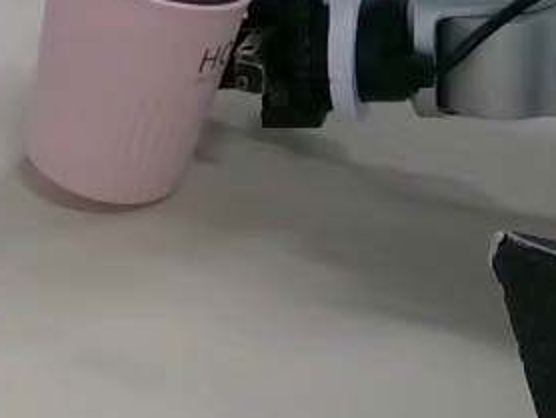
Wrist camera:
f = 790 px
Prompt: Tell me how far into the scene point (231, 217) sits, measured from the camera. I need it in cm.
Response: Around 37.7cm

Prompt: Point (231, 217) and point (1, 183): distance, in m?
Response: Around 0.115m

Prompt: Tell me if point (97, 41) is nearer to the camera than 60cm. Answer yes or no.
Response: Yes

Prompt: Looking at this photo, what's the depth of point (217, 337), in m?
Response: Around 0.316m

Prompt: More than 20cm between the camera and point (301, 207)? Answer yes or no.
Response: Yes

